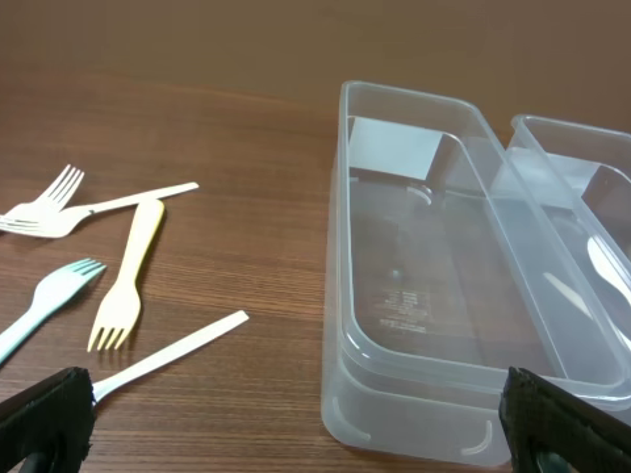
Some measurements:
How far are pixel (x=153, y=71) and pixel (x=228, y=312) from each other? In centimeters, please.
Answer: around 41.9 cm
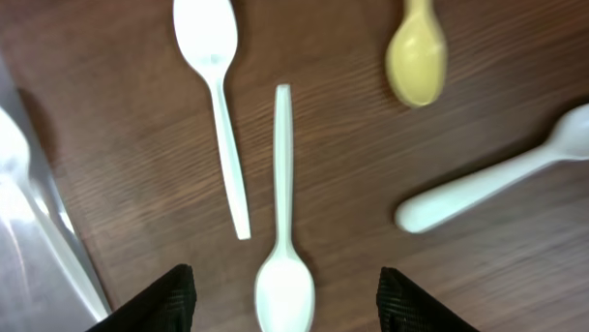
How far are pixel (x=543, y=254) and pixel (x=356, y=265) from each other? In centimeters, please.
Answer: around 12.4 cm
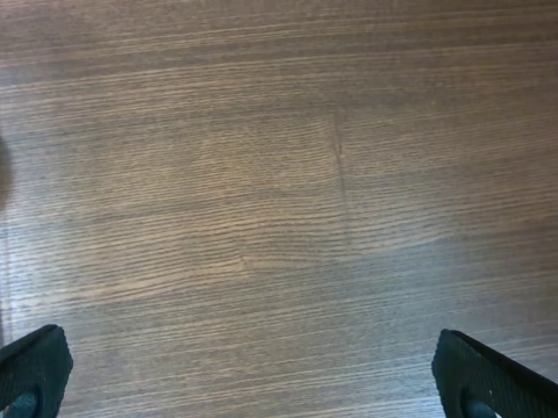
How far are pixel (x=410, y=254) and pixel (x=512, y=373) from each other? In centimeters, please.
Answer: around 20.1 cm
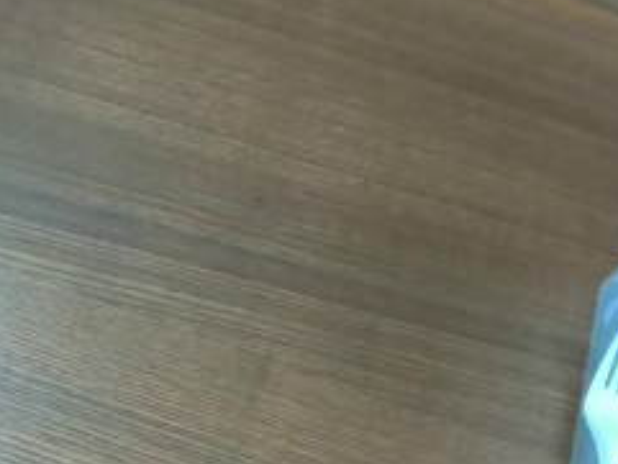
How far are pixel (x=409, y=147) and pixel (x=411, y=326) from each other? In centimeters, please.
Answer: around 9.7 cm
